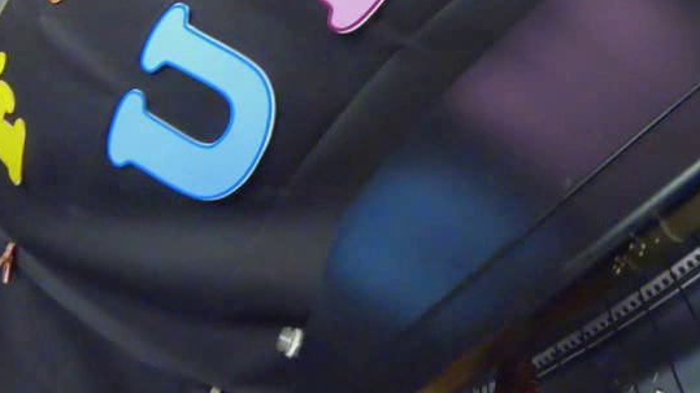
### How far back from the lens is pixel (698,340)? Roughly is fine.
17 centimeters

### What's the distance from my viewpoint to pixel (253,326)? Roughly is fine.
92 centimeters

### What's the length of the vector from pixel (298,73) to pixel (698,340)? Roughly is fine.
60 centimeters

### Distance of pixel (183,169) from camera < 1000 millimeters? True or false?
true

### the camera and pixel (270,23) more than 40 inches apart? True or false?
false

